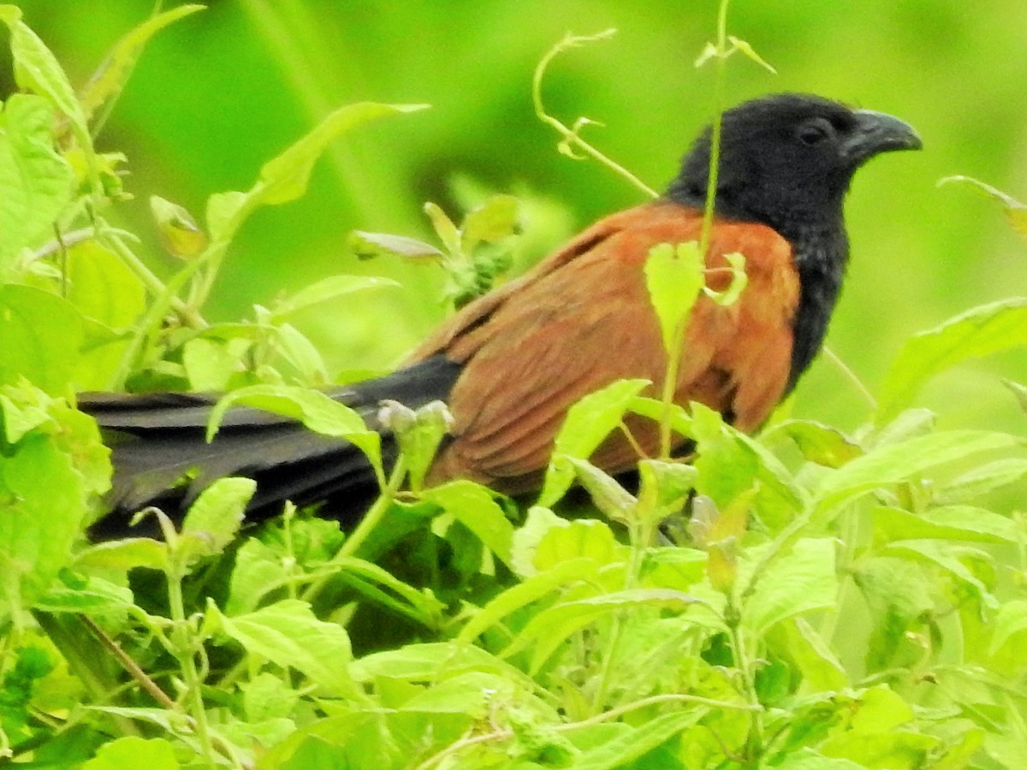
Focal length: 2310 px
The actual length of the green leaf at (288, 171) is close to 73 mm.
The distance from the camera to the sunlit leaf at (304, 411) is 621 mm.
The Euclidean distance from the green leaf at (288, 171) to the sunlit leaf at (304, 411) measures 85 mm.
